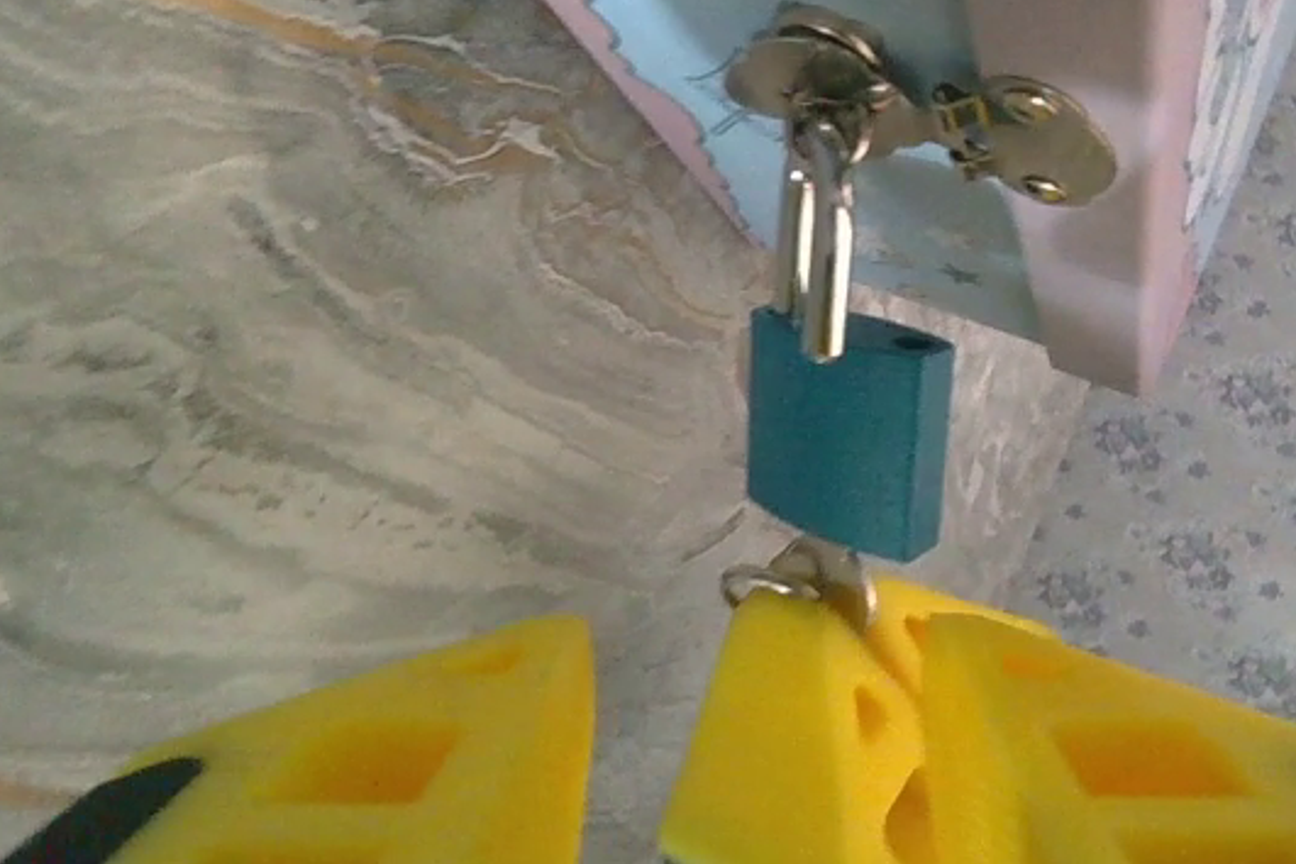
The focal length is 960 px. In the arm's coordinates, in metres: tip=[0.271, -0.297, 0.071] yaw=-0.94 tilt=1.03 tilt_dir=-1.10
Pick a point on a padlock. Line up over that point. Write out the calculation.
Padlock: at (853, 391)
Where the gripper would land: (366, 464)
Error right in the image ≈ 0.026 m
Error up in the image ≈ 0.016 m
Image right, in the arm's axes = (cos(yaw), sin(yaw)) = (cos(-0.94), sin(-0.94)) = (0.590, -0.808)
Image up, in the arm's axes = (-sin(yaw), cos(yaw)) = (0.808, 0.590)
Move = error right · image right + error up · image up = 0.026 · (0.590, -0.808) + 0.016 · (0.808, 0.590) = (0.028, -0.012) m
New position = tip + move = (0.271, -0.297) + (0.028, -0.012) = (0.299, -0.309) m
Distance to move = √(0.028² + (-0.012)²) = 0.030 m
Lined up to begin with (within 0.02 m)? 0.030 ≥ 0.02, so no
